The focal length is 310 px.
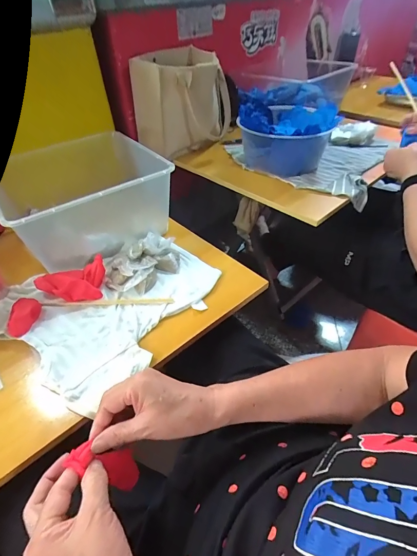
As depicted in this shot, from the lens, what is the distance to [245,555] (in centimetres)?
24.9

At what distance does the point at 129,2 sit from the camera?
0.731m

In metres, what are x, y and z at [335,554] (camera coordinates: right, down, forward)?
(0.072, 0.156, 0.175)

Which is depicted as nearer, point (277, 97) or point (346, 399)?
point (346, 399)

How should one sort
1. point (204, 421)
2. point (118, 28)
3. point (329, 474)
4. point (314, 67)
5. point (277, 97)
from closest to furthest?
point (329, 474), point (204, 421), point (118, 28), point (277, 97), point (314, 67)

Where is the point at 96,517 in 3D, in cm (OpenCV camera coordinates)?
(-9.0, 19.2, 24.8)

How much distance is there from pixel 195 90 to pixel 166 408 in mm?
723

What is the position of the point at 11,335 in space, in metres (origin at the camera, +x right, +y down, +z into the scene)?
(-0.299, 0.088, 0.469)

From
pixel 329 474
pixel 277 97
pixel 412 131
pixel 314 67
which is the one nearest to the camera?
pixel 329 474

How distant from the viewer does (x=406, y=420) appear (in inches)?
8.88

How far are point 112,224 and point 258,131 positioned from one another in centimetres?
36.5

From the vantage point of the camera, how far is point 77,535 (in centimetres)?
24.0

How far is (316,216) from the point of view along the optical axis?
609 millimetres

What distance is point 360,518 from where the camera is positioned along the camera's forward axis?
0.588 ft

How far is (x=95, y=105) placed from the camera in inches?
31.73

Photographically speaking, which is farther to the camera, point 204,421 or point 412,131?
point 412,131

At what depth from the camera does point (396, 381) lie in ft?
1.065

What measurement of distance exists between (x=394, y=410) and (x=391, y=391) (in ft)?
0.327

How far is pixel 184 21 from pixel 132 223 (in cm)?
60.4

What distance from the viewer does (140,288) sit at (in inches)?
21.11

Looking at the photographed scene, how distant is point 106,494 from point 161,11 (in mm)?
981

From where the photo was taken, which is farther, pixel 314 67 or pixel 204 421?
pixel 314 67

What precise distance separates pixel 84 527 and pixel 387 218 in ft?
2.381
